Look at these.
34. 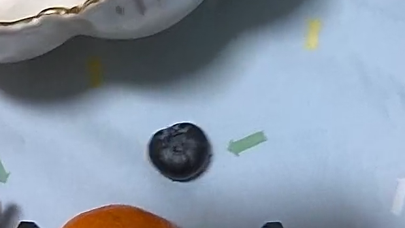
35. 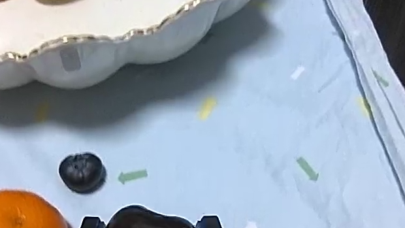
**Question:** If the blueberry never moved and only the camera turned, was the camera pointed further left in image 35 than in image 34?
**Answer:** no

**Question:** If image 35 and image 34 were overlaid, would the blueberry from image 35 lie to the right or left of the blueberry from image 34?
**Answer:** left

